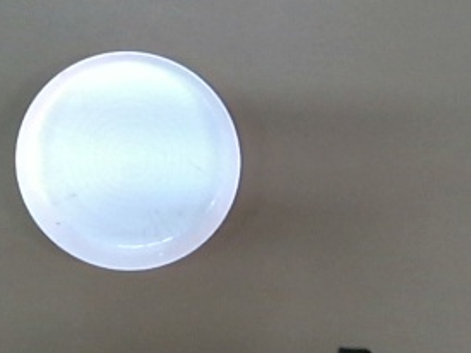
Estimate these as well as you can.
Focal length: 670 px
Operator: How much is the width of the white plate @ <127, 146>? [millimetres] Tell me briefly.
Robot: My estimate is 185 mm.
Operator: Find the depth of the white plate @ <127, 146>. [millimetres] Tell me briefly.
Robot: The depth is 560 mm.
